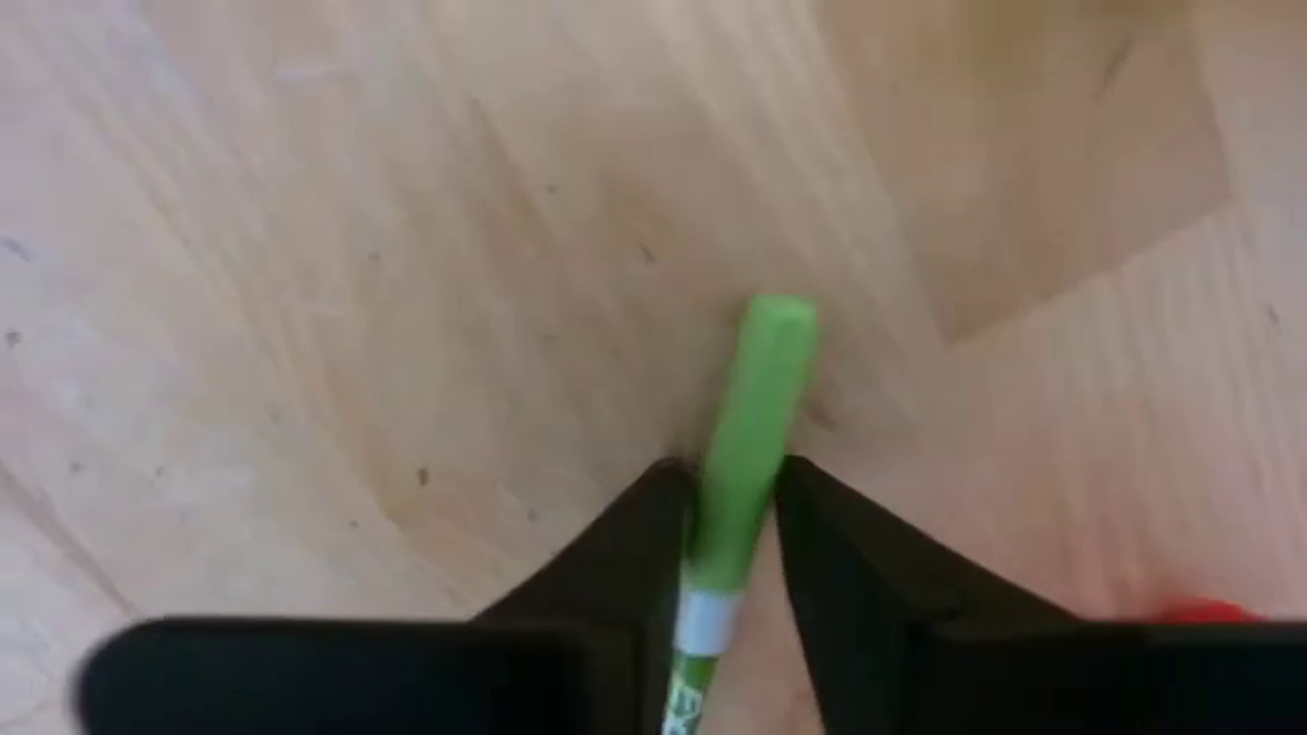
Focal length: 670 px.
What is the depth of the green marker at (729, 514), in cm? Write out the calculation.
Real size: about 1.0 cm
Endpoints: (696, 506), (763, 524)
Size in the image = sqrt((763 - 696)^2 + (524 - 506)^2) = 69 px
Depth = focal length * real size / size in the image = 670 * 1.0 / 69 = 9.7 cm
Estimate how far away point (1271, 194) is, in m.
0.090
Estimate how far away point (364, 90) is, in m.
0.084
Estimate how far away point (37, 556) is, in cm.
10.0
